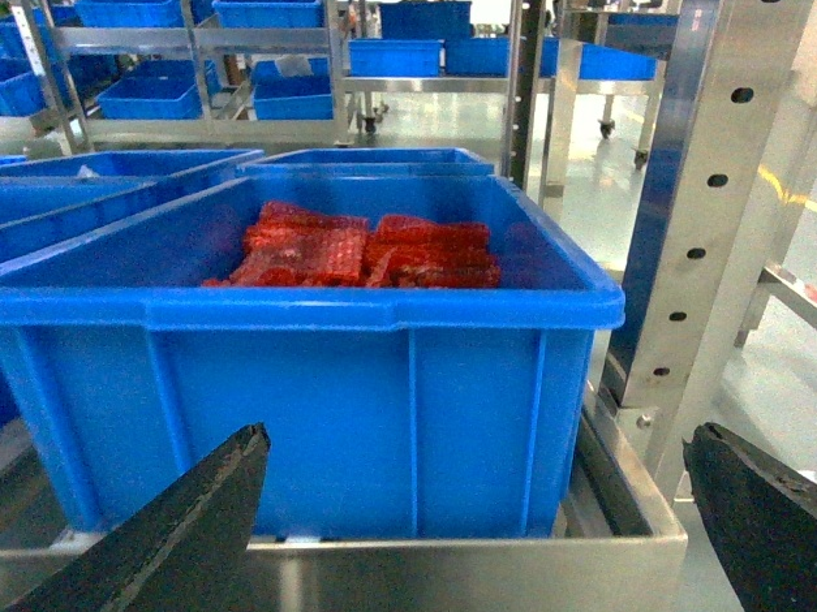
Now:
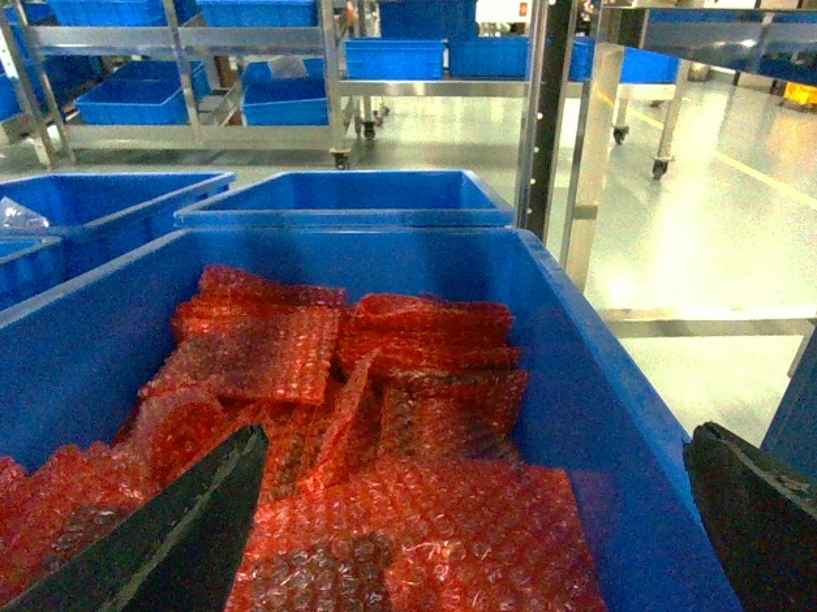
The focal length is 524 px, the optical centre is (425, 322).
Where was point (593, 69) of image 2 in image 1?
[559, 59]
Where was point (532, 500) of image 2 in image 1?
hidden
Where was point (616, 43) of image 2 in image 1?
[577, 39]
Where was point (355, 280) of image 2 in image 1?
[374, 212]
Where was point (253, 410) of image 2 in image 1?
[312, 281]
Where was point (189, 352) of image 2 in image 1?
[260, 255]
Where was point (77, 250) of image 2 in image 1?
[165, 192]
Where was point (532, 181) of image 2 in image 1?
[512, 152]
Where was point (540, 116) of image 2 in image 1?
[518, 98]
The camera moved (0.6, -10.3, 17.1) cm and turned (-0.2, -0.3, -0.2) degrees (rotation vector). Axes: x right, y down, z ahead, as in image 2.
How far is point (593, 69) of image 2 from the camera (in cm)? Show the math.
Same point in image 1: (559, 59)
Lens distortion: small
With the camera's turn undone = (559, 59) rotated by (0.2, 0.3, 0.2) degrees = (563, 57)
Shift in x = 563 - 593 = -30 px
Pixels from centre = 563 - 425 = 138 px
Depth = (focal length · move right - pixels from centre · move ahead) / shift = (524 · 0.6 - 138 · 17.1) / (-30) = (314.4 - 2359.8) / (-30) = -2045.4 / (-30) = 68.2 cm
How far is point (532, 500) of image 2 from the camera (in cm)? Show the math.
Same point in image 1: hidden, so can't triangulate
Depth ≈ 26.0 cm
